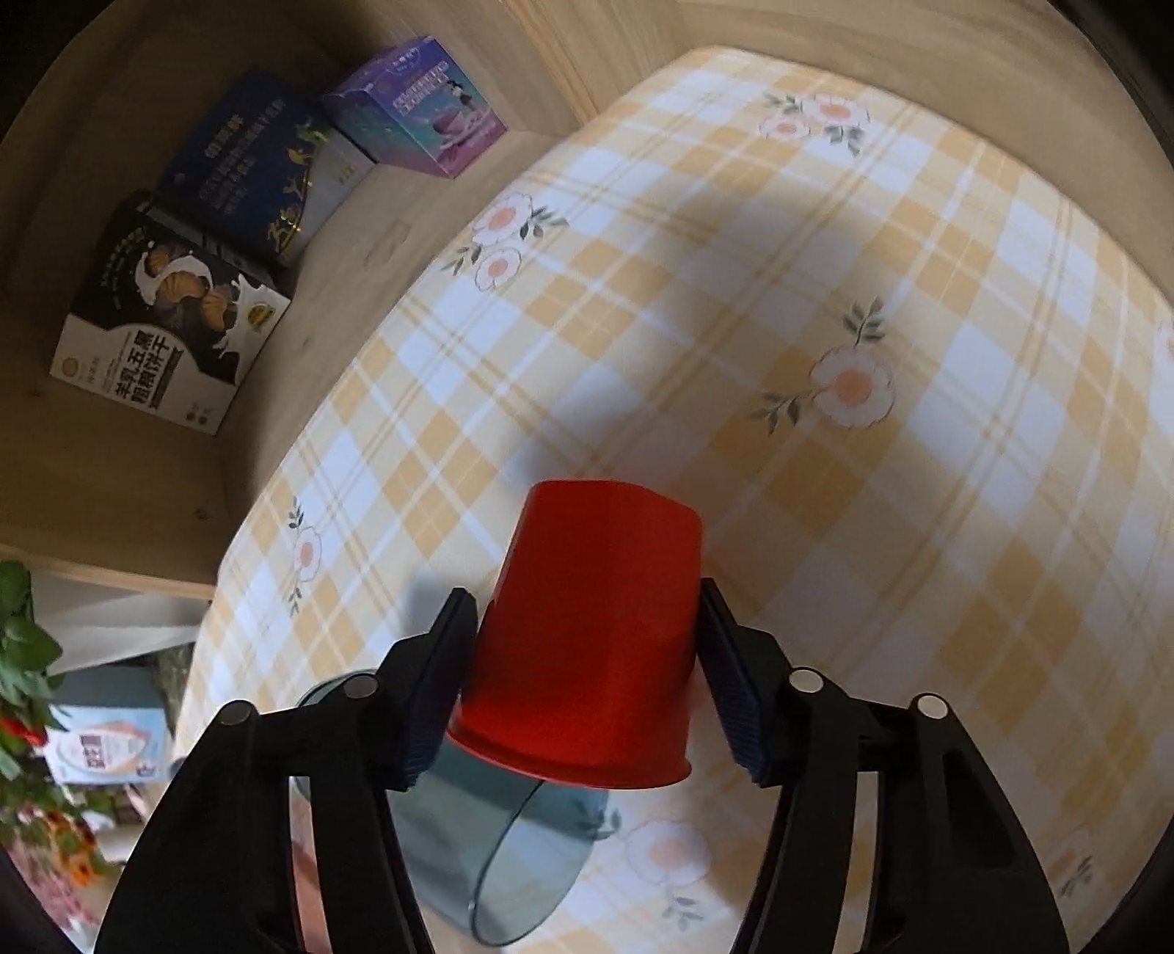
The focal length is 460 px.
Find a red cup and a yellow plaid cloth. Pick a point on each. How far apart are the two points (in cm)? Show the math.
Red cup: at (577, 690), depth ~ 8.3 cm
Yellow plaid cloth: at (780, 299), depth ~ 13.6 cm
Offset in the image plane ~ 12.5 cm
Depth offset = 13.6 - 8.3 = 5.3 cm
Straight-line distance = sqrt(offset in the image plane**2 + depth offset**2) = sqrt(12.5**2 + 5.3**2) = 13.6 cm
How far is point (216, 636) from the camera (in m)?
0.238
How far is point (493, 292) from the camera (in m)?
0.190
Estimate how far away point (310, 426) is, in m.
0.231
